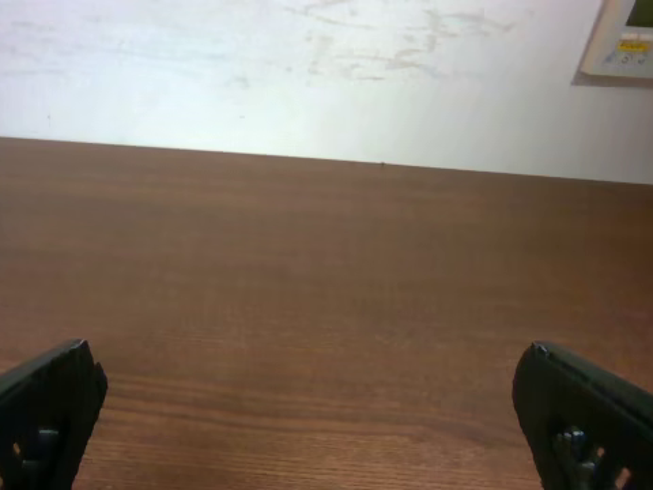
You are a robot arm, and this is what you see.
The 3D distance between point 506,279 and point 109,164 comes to forty-nine centimetres.
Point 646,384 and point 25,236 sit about fifty-four centimetres from each other.
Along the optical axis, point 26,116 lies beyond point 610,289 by fourteen centimetres.
